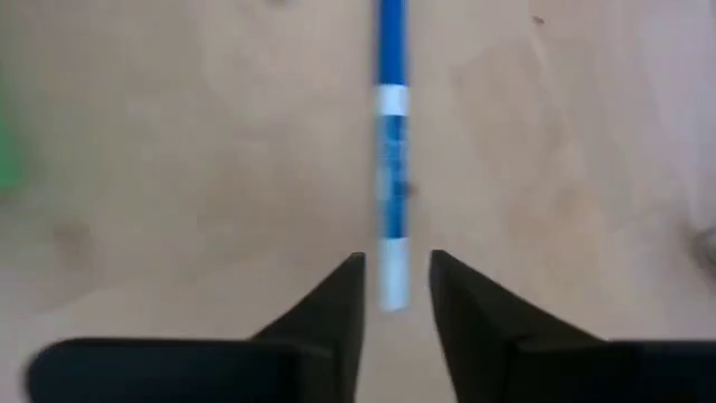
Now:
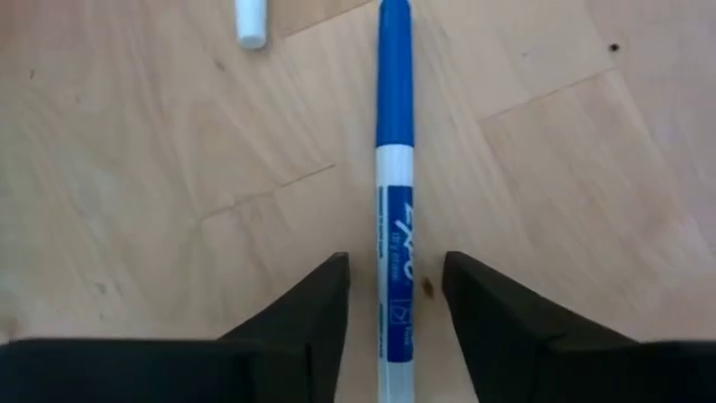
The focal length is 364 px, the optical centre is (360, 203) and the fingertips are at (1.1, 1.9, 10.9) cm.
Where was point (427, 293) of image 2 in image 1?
[417, 192]
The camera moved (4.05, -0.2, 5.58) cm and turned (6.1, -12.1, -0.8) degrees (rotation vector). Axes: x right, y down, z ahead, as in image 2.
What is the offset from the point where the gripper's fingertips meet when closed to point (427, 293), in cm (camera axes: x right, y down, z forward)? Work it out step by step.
Match in image 1: (417, 192)
Lens distortion: small
Corrected for the turn = (417, 192) rotated by (-6.1, 12.1, 0.8) degrees = (500, 233)
Disparity in x = 500 − 427 = 73 px
Pixels from centre = 500 − 360 = 140 px
Depth = (focal length × move right − pixels from centre × move ahead) ÷ disparity = (364 × 4.05 − 140 × 5.58) ÷ 73 = (1474.2 − 781.2) ÷ 73 = 693 ÷ 73 = 9.5 cm
Right of the camera = (x − centre x) × depth ÷ focal length = (427 − 360) × 9.5 ÷ 364 = 1.7 cm
Down from the camera = (y − centre y) × depth ÷ focal length = (293 − 203) × 9.5 ÷ 364 = 2.3 cm
Offset = (right, down, depth) − fingertips = (1.7, 2.3, 9.5) − (1.1, 1.9, 10.9) = (0.6, 0.4, -1.4) cm
Would the fingertips close on that exact spot? yes
